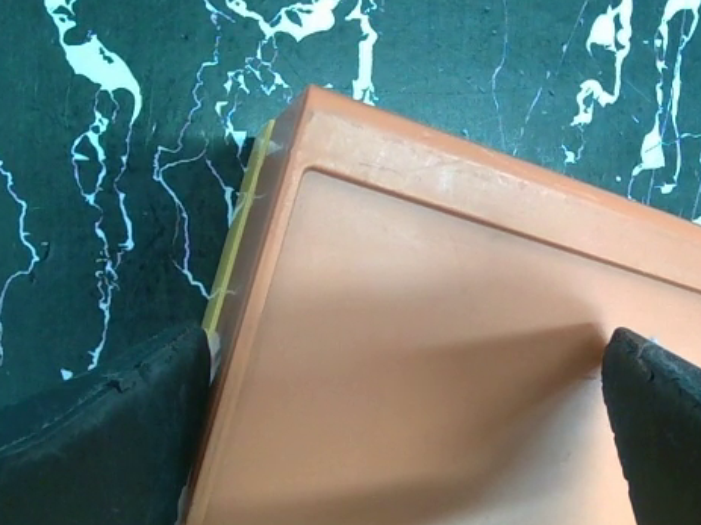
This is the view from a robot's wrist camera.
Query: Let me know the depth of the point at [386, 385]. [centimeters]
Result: Approx. 13.9 centimeters.
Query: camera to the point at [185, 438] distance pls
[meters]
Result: Approx. 0.135 meters.
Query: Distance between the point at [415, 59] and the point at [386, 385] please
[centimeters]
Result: Approx. 17.7 centimeters.
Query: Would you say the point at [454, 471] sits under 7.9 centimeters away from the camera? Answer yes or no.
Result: No.
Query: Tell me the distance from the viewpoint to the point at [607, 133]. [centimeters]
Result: Approx. 29.7 centimeters.
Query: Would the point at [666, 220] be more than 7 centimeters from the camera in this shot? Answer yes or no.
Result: Yes.
